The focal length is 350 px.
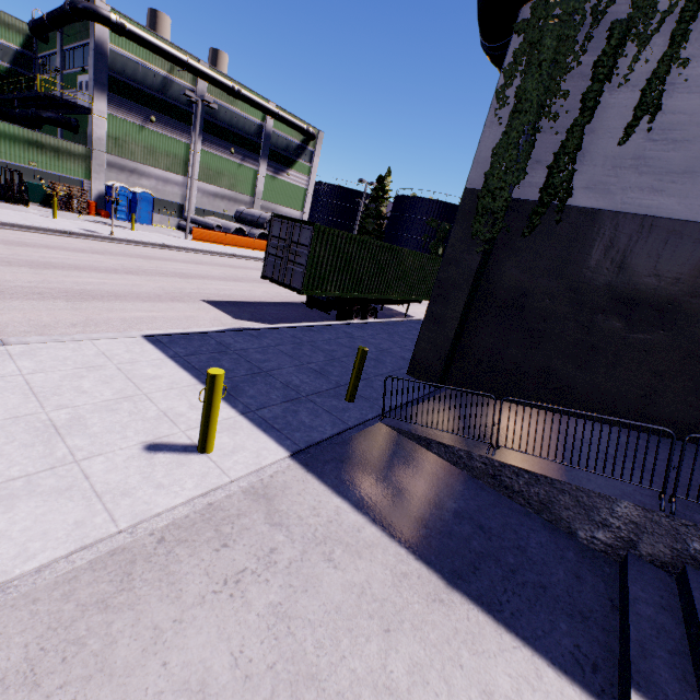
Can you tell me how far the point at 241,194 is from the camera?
130ft

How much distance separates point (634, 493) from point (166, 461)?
6255mm

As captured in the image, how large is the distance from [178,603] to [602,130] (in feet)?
33.4

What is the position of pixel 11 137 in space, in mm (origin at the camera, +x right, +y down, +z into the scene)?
(-24089, -15138, 24906)

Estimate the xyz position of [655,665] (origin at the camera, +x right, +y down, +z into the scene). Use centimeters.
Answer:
(280, 289, 321)

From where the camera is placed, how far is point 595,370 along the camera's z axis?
298 inches

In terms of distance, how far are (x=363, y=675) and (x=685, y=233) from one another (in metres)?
8.62

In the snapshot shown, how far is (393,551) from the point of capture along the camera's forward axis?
400 cm

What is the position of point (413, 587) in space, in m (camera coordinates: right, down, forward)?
(0.66, 2.47, 3.63)

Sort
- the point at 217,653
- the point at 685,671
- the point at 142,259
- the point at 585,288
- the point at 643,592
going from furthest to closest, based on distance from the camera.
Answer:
the point at 142,259, the point at 585,288, the point at 643,592, the point at 685,671, the point at 217,653

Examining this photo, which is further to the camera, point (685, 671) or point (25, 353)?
point (25, 353)

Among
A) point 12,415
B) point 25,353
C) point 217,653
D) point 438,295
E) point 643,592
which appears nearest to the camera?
point 217,653

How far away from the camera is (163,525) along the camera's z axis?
361 centimetres

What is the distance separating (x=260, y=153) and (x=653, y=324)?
42.4 m

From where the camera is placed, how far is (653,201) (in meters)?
6.74

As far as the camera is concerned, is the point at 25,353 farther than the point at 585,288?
No

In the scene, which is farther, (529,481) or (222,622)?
(529,481)

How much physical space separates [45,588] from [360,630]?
103 inches

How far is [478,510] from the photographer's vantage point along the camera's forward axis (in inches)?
199

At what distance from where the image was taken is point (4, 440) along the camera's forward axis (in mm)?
4117

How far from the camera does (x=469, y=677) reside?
9.71 feet

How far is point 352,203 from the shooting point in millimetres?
67750

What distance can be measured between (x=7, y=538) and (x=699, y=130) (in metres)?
11.3
